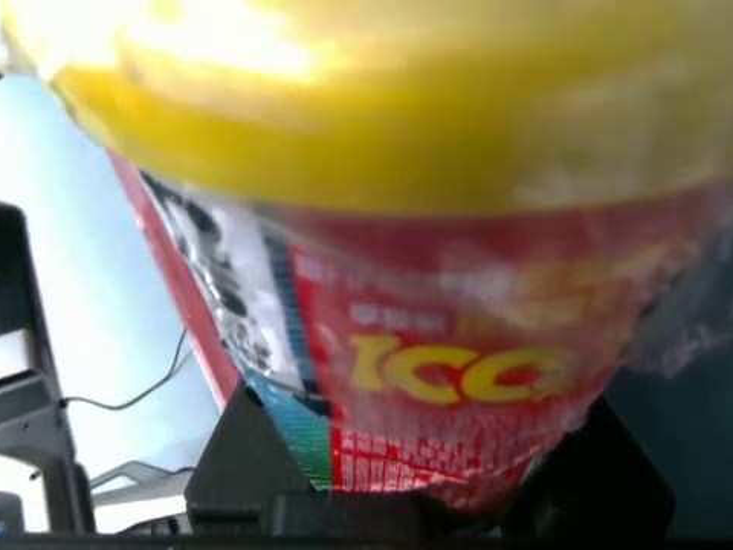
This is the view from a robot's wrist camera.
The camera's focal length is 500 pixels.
please estimate depth for pixel x=93, y=405
Use metres. No need to be exact. Answer in a sentence.
Answer:
It's roughly 1.3 m from the lens.
Length of the straight line joining pixel x=0, y=448 and pixel x=93, y=405 in metres? No need to be exact. Tell me briefly.
Answer:
Roughly 1.0 m in a straight line.
Let me know the depth of pixel x=0, y=448. Use metres. No need to be exact. Tell me briefly.
Answer:
0.4 m from the camera.
